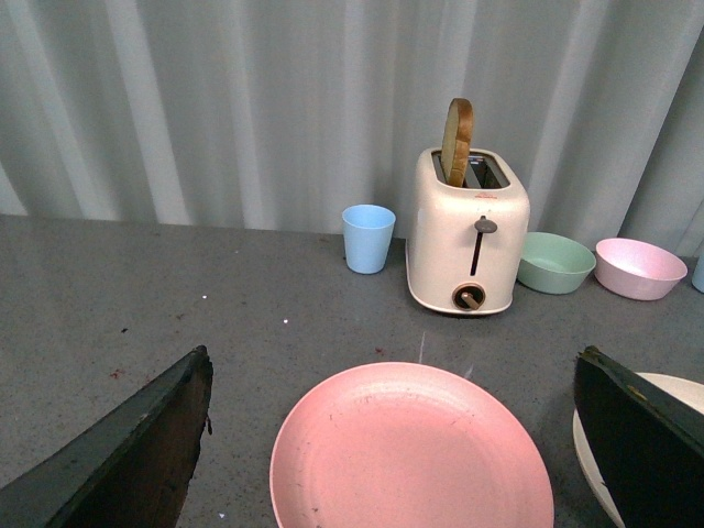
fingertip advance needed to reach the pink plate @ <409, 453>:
18.5 centimetres
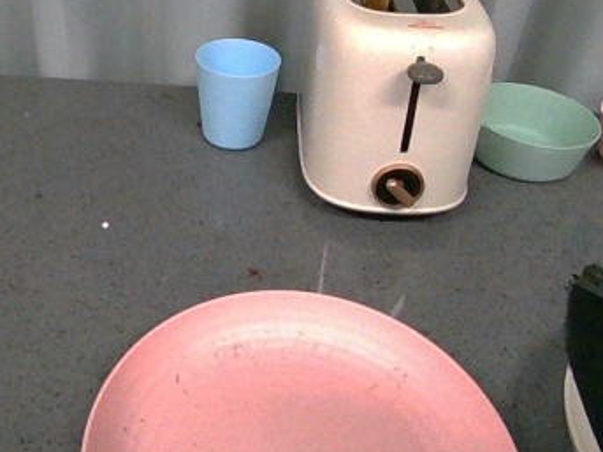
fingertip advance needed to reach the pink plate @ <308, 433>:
18.6 centimetres
